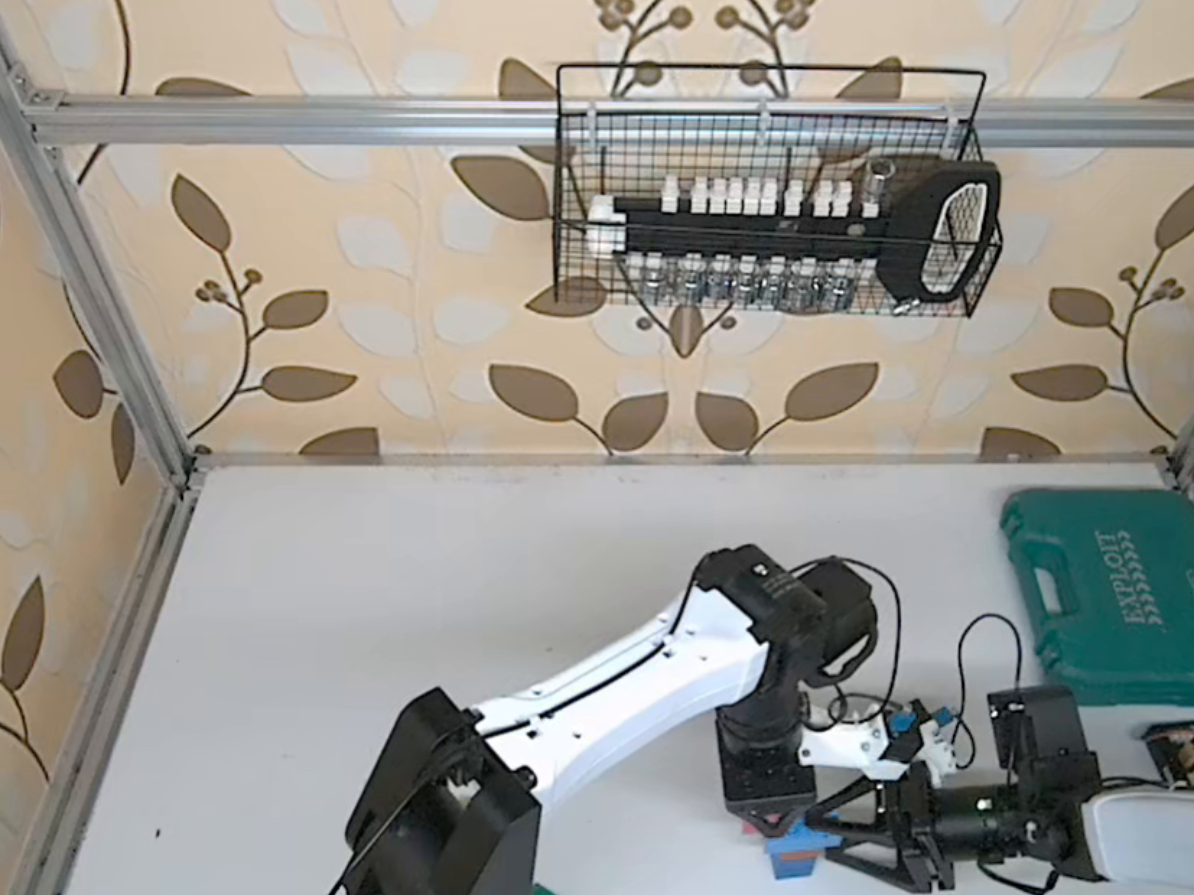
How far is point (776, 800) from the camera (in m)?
0.754
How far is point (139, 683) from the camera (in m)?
1.054
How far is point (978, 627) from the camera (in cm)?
87.1
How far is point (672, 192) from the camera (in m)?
0.828
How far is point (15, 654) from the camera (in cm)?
96.3
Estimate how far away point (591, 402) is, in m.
1.202
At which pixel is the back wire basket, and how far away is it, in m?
(621, 130), 0.926 m
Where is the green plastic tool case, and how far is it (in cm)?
(1131, 599), 103.6 cm
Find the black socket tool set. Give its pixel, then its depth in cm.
(901, 231), 84.8 cm
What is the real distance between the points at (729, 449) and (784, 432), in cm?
6.8
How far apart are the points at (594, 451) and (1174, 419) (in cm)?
66.7
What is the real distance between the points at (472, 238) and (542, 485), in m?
0.297
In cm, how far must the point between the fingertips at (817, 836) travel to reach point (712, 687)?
32.5
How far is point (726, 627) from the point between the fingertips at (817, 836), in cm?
33.4
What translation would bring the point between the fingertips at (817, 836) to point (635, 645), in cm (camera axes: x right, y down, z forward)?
-15.5, -17.8, -27.5
